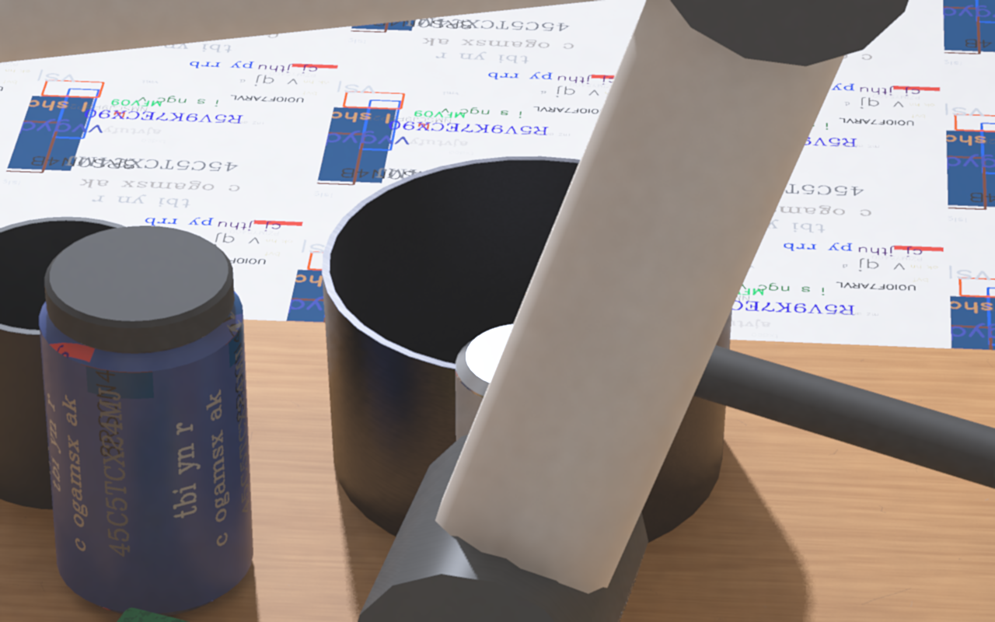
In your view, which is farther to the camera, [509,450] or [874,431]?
[874,431]

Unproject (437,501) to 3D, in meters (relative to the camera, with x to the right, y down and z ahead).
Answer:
(-0.020, 0.063, 1.377)

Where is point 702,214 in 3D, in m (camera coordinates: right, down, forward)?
(0.062, -0.029, 1.253)

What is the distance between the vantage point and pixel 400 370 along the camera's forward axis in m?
1.656

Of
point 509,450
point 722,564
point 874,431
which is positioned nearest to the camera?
point 509,450

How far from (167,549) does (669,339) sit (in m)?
0.409

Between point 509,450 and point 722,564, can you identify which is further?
point 722,564

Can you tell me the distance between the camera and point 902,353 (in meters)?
1.822

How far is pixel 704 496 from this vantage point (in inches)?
67.96

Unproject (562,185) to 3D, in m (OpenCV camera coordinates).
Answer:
(0.028, -0.054, 1.781)

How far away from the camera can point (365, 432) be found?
5.554 ft

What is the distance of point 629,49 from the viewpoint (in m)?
1.250

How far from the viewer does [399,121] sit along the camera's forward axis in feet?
10.529

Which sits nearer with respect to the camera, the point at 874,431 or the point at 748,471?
the point at 874,431

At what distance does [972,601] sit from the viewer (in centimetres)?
167.0

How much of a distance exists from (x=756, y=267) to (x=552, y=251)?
1747 millimetres

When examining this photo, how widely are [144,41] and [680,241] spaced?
17.6 cm

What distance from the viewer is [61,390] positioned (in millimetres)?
1612

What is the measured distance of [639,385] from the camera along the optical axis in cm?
129.3

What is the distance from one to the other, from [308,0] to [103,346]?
0.374 metres

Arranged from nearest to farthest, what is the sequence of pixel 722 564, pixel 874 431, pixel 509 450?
pixel 509 450, pixel 874 431, pixel 722 564

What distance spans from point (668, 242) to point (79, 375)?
0.404 meters

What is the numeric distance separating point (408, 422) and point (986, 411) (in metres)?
0.272
